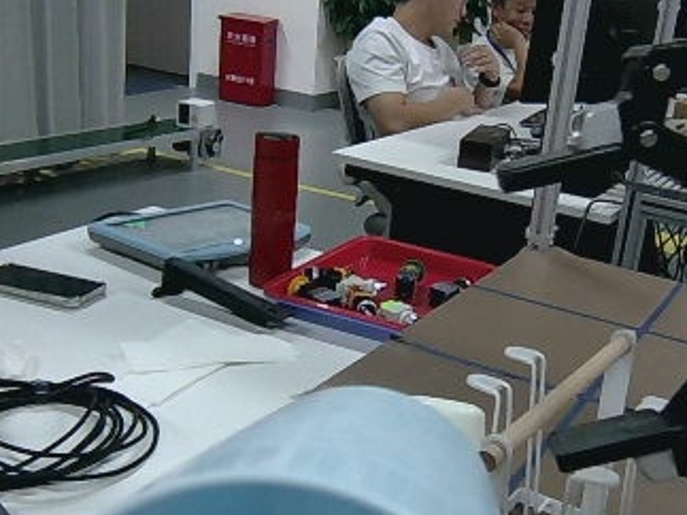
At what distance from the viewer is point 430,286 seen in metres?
1.434

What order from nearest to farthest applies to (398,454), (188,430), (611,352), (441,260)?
(398,454) → (611,352) → (188,430) → (441,260)

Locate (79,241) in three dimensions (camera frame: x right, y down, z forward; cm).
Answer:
(-40.1, -2.3, 157.2)

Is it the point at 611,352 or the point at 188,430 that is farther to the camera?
the point at 188,430

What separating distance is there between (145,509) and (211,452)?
15 mm

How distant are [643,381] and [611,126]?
837 millimetres

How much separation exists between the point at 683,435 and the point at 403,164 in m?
1.991

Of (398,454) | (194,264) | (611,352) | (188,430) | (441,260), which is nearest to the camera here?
(398,454)

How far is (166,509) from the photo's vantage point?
191 millimetres

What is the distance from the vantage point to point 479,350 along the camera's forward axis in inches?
43.75

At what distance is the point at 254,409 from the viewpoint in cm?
110.3

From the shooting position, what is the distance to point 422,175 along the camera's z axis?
7.246 feet

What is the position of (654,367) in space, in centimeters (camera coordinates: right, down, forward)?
(35.8, 12.6, 110.3)

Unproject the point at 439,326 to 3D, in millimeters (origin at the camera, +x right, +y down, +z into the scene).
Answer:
(114, 83, 1171)

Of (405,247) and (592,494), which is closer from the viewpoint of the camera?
(592,494)

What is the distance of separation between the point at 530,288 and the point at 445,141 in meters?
1.279

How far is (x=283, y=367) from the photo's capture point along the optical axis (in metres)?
1.216

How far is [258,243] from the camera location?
1.444 metres

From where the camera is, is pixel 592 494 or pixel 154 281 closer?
pixel 592 494

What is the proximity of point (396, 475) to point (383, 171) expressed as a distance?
7.033 ft

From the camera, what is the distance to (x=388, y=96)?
9.552 feet

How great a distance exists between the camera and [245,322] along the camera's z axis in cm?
133.6

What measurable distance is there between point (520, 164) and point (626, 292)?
1.109m
